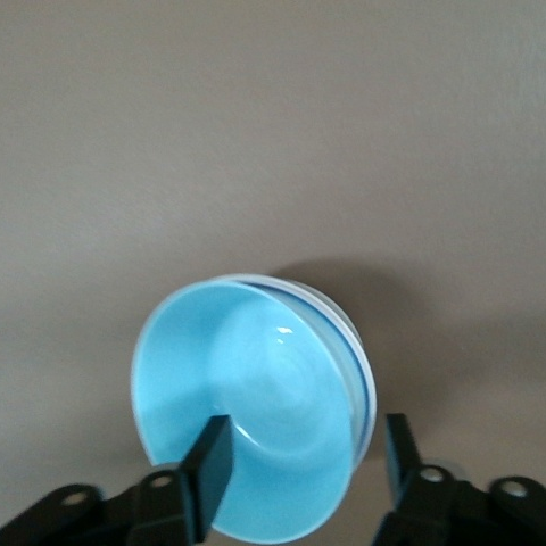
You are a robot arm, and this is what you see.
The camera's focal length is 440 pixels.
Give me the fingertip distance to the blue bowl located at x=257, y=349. about 75 mm
